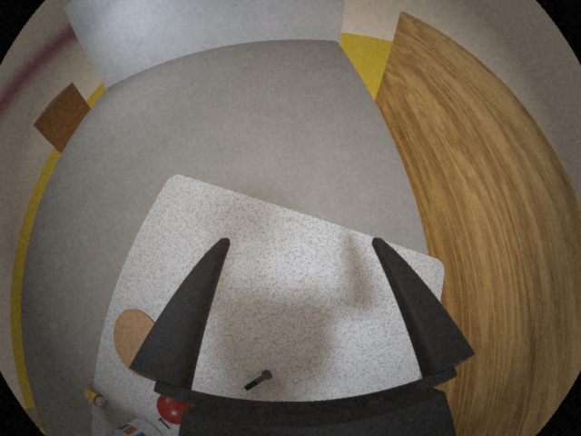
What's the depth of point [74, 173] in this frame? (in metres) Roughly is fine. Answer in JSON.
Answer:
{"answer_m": 0.27}
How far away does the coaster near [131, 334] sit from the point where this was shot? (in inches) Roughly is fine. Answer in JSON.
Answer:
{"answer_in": 6}
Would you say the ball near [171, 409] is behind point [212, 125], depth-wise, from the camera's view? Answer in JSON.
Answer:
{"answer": false}
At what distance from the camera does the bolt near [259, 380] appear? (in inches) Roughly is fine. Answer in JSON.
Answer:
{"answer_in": 6}
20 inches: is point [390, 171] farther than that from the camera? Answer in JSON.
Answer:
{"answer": false}
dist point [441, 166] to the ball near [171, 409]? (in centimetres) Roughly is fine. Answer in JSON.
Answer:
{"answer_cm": 61}
